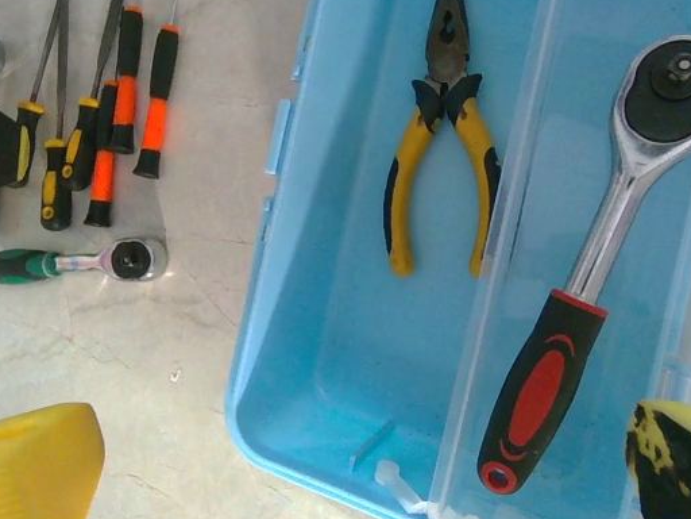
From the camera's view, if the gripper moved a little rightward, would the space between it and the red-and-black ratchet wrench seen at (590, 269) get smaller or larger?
Smaller
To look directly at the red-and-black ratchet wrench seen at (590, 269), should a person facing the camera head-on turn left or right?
Left
